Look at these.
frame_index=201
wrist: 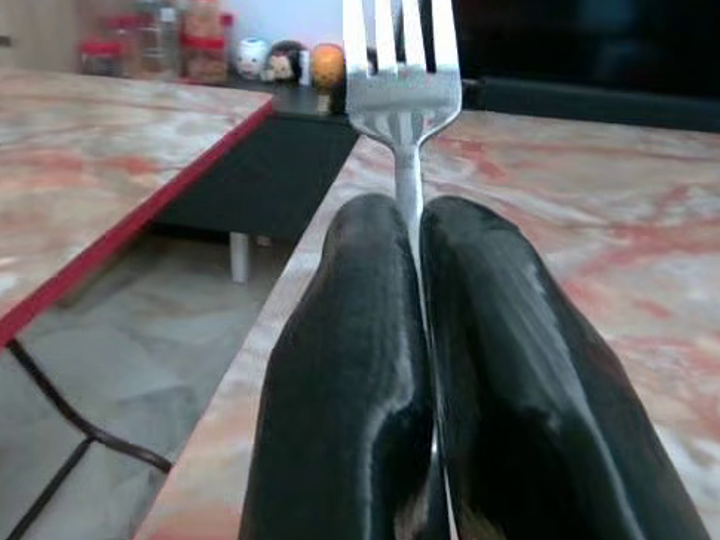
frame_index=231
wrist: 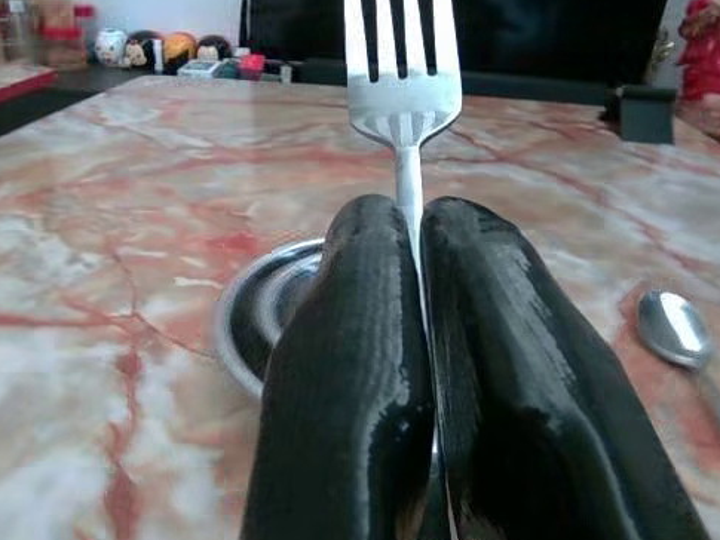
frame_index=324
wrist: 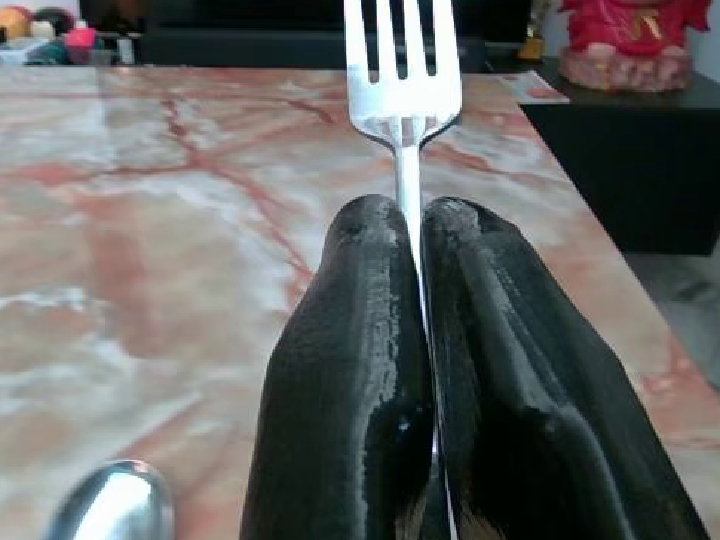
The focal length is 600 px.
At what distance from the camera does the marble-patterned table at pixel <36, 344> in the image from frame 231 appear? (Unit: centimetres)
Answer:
32.4 centimetres.
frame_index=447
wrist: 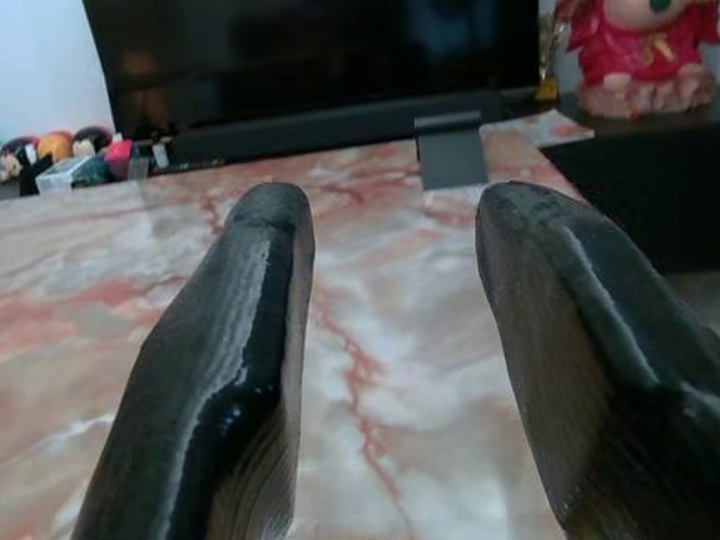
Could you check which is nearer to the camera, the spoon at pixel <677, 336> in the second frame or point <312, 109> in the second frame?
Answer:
The spoon at pixel <677, 336> in the second frame is closer to the camera.
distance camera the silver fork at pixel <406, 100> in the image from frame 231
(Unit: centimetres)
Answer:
Looks like 12.0 centimetres.
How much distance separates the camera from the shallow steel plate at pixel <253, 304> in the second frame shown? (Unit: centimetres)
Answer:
Roughly 30.3 centimetres.
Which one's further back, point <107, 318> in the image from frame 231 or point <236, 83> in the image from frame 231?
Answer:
The more distant is point <236, 83> in the image from frame 231.
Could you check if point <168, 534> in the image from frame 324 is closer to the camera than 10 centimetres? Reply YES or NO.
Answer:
NO
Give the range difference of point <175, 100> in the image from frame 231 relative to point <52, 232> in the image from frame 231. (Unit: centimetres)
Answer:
It's 39.2 centimetres deeper.
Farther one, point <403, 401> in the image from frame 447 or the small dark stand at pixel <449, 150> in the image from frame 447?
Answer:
The small dark stand at pixel <449, 150> in the image from frame 447 is more distant.
